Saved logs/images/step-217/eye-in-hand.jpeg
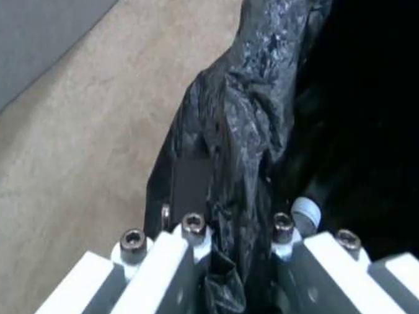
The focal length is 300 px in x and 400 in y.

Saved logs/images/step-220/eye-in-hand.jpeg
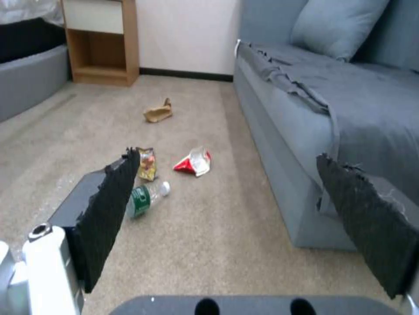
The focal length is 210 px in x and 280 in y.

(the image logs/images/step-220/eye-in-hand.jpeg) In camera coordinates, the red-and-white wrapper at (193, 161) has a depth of 85 centimetres.
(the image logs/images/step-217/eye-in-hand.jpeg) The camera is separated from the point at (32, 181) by 47 centimetres.
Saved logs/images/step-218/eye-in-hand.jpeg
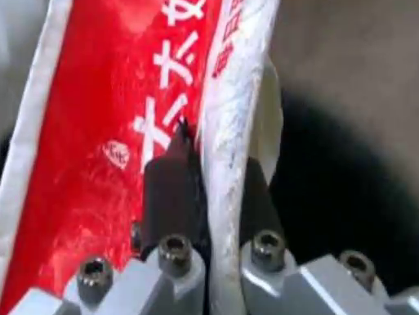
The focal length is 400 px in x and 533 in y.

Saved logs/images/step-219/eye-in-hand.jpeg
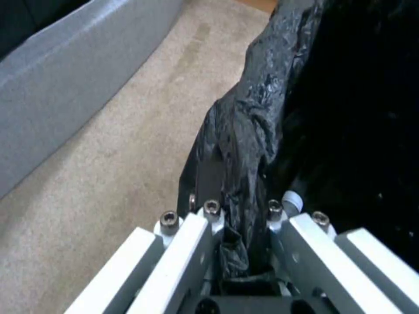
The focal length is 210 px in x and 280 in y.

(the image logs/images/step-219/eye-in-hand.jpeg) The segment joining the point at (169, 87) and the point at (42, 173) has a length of 35 centimetres.
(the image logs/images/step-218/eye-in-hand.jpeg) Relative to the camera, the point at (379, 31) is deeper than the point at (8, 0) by 26 centimetres.
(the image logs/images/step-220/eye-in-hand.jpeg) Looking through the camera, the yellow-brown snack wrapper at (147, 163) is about 85 centimetres away.
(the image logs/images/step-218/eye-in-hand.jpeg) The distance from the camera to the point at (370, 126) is 72 centimetres.
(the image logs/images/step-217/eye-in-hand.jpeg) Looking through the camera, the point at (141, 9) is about 68 centimetres away.
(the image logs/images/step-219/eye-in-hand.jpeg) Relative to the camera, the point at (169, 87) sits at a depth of 64 centimetres.
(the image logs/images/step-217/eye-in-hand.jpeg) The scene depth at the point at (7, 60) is 47 centimetres.
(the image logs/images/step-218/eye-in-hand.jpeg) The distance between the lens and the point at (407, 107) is 70 centimetres.
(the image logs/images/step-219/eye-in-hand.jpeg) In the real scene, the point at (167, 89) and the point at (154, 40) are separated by 14 centimetres, point to point.
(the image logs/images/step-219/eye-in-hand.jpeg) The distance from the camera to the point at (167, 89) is 63 centimetres.
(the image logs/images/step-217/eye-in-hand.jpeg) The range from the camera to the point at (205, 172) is 11 centimetres.
